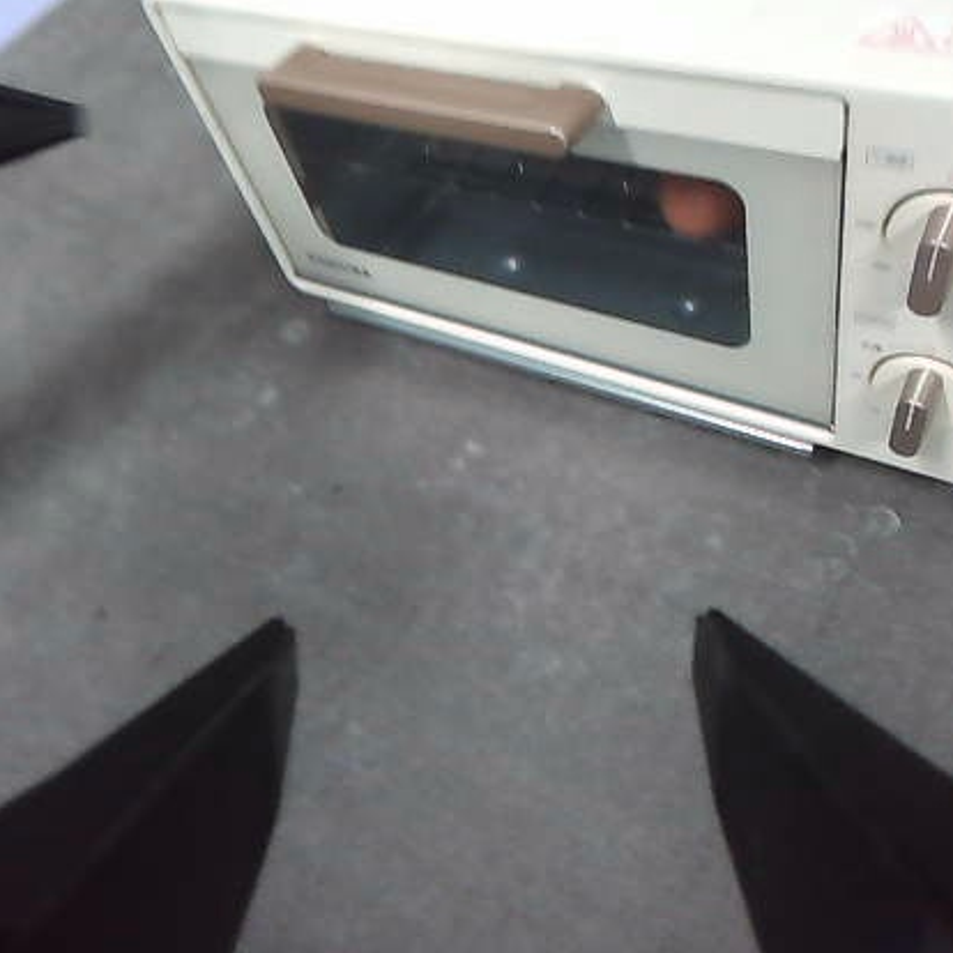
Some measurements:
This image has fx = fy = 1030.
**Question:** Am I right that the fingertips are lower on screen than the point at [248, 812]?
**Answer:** No

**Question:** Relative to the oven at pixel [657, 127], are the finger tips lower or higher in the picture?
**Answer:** Lower

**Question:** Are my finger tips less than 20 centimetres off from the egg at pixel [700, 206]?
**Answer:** No

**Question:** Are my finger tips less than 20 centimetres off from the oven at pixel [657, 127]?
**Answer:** No

